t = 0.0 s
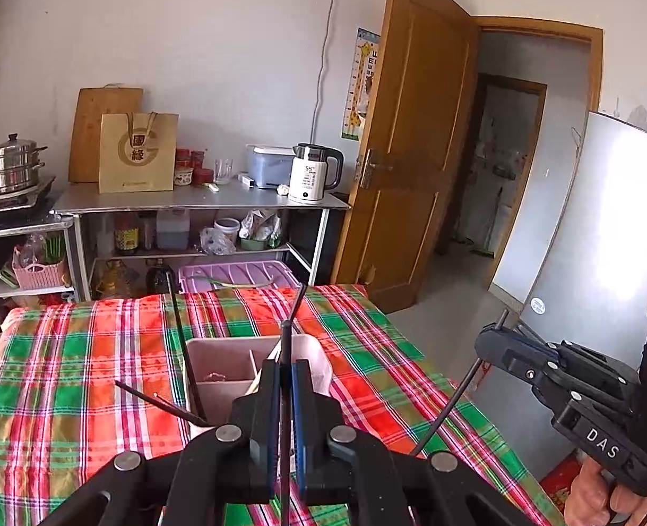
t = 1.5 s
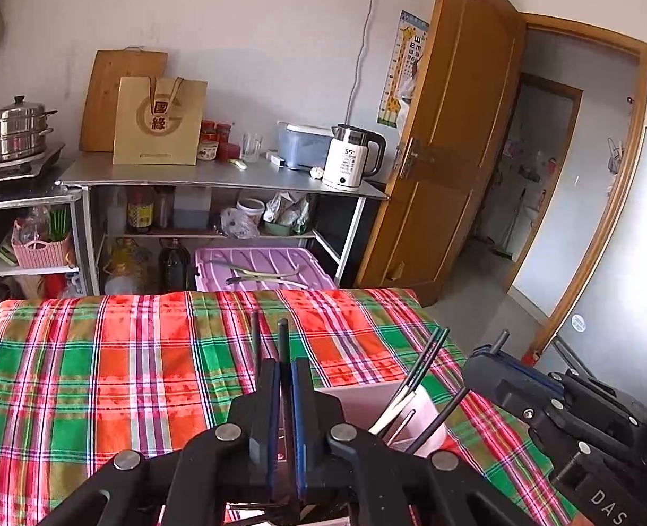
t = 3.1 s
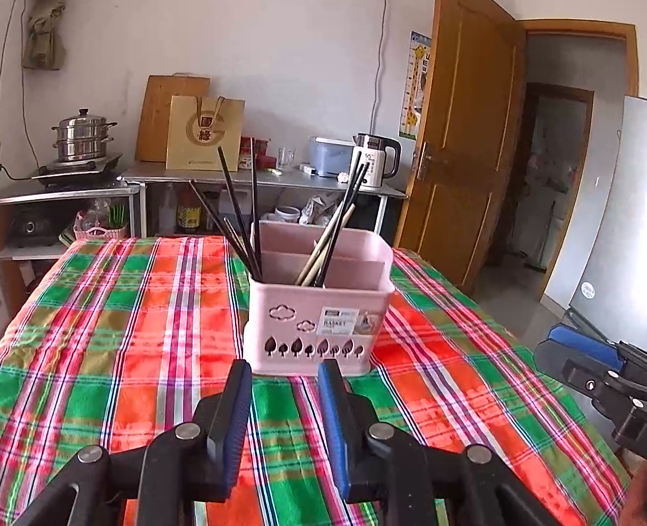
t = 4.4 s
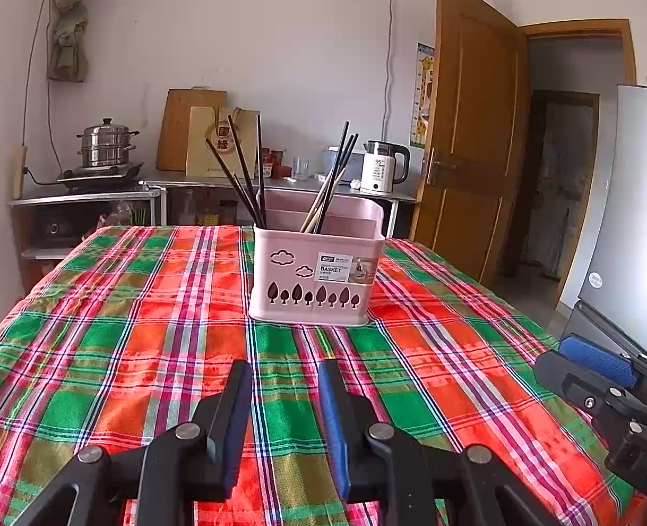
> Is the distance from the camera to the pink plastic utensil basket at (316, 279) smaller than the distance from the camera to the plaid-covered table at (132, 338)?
Nope
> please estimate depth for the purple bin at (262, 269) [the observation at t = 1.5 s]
4.3 feet
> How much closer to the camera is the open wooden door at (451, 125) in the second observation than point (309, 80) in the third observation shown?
0.6 feet
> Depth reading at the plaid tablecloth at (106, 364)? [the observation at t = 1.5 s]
1.1 feet
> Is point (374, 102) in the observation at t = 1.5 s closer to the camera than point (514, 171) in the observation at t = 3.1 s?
Yep
